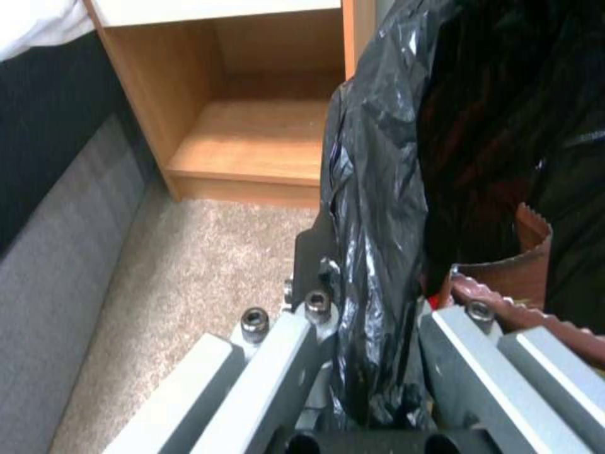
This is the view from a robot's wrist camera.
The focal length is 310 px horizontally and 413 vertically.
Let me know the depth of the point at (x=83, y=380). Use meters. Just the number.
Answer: 0.454
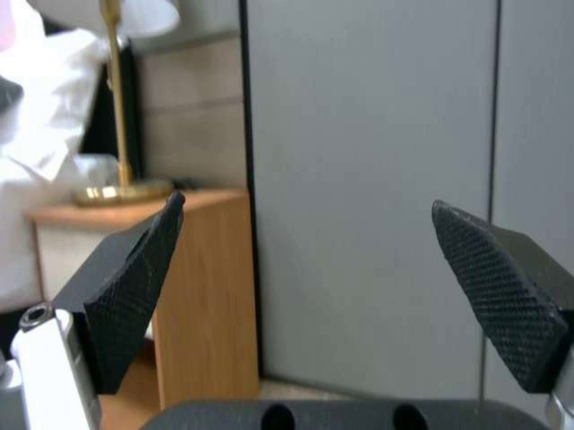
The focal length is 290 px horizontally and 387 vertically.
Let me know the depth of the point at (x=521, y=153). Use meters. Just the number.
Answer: 0.577
